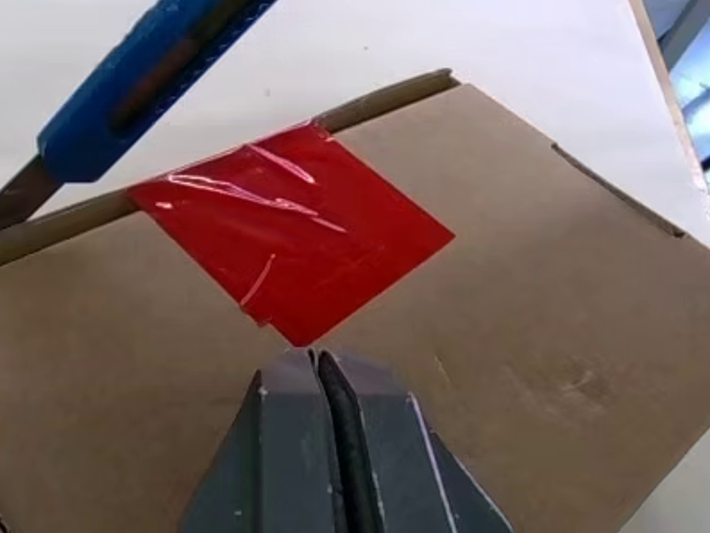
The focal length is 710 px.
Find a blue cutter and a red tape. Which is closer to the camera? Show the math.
Blue cutter: pixel (177, 43), depth ≈ 11.4 cm
Red tape: pixel (288, 226), depth ≈ 13.6 cm
Depths: 11.4 < 13.6
Closer to the camera: blue cutter
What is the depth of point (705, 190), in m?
0.263
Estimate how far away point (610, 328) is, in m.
0.133
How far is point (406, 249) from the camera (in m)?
0.138
